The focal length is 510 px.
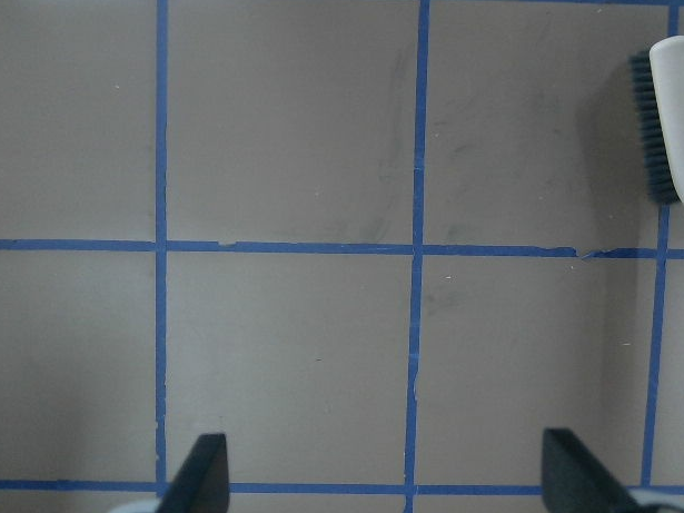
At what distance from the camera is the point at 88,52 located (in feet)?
1.569

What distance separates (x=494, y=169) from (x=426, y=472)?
30.5cm

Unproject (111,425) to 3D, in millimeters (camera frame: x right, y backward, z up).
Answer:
(-226, -508, -166)

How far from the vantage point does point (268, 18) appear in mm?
477

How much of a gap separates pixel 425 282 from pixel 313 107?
0.650 feet

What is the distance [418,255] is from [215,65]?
262mm

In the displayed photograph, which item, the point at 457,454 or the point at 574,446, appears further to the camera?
the point at 457,454

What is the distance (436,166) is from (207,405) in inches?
12.67

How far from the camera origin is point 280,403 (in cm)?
50.7

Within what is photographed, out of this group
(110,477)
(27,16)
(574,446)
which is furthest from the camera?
(110,477)

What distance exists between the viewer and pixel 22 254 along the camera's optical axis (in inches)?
19.43

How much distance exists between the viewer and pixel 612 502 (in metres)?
0.109

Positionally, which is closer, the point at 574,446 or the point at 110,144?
the point at 574,446

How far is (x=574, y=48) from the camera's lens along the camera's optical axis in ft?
1.575

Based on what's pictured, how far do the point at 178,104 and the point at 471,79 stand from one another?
276 millimetres

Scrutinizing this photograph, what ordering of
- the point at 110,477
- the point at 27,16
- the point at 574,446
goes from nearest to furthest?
1. the point at 574,446
2. the point at 27,16
3. the point at 110,477

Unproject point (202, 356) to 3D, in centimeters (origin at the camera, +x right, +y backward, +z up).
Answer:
(-13.5, -50.3, -9.7)

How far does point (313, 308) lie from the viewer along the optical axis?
1.639 feet

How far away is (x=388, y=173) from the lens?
1.606ft

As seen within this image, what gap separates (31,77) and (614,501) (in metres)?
0.554

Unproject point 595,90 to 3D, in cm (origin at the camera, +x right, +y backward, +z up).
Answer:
(24.1, -48.3, 15.7)

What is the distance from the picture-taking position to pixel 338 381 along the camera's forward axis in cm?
50.5

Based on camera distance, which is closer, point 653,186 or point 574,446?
point 574,446
